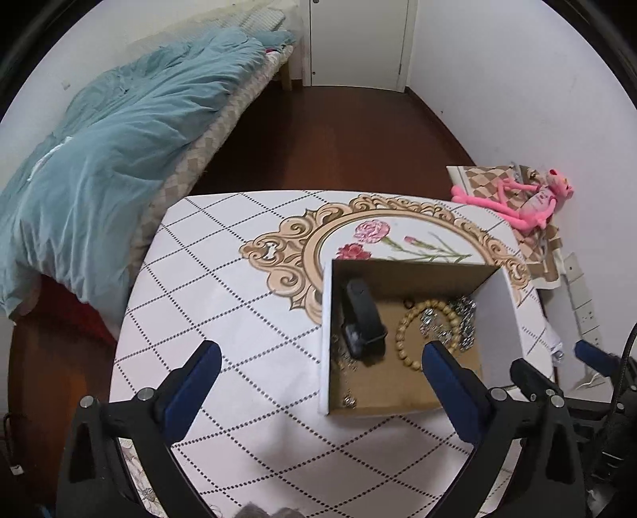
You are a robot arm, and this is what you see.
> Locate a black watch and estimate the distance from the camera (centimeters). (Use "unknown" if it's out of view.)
[364, 323], 19.2 cm
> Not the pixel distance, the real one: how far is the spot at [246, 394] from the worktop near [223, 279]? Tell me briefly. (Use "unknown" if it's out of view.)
Best guess: 13.1 cm.
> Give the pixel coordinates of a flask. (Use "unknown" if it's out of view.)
unknown
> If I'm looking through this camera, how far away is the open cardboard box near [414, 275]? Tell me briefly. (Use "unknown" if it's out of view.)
Approximately 21.3 cm.
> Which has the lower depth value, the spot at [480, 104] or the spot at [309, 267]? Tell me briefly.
Closer: the spot at [309, 267]
